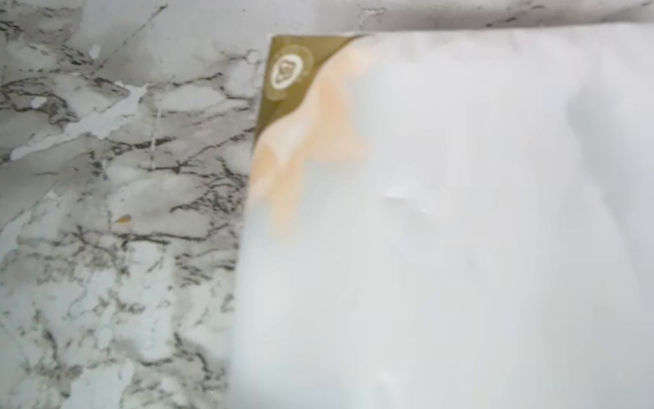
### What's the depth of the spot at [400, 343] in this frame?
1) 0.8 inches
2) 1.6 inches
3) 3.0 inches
3

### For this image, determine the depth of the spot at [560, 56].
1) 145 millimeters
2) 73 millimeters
2

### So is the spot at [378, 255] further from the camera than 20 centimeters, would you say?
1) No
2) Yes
1

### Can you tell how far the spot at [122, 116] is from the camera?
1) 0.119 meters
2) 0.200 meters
2

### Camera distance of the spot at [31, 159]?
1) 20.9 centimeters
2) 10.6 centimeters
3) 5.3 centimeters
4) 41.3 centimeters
1

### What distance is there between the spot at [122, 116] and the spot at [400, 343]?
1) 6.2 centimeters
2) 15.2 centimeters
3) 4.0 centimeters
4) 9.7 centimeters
2

